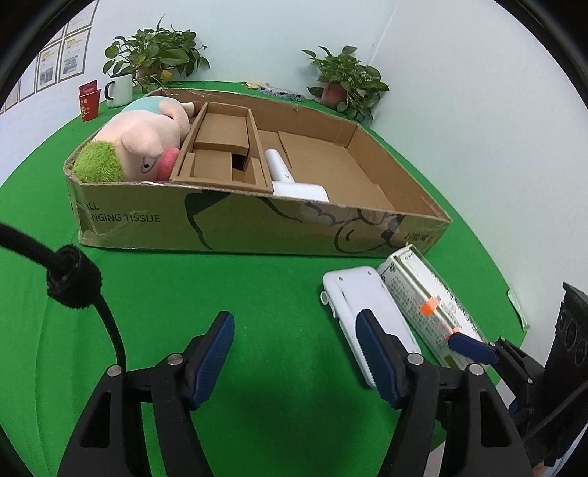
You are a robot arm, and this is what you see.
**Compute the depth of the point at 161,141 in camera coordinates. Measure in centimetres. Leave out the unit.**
14.5

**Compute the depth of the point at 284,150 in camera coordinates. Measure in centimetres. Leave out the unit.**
37.4

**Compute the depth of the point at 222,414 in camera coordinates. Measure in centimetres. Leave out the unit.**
11.4

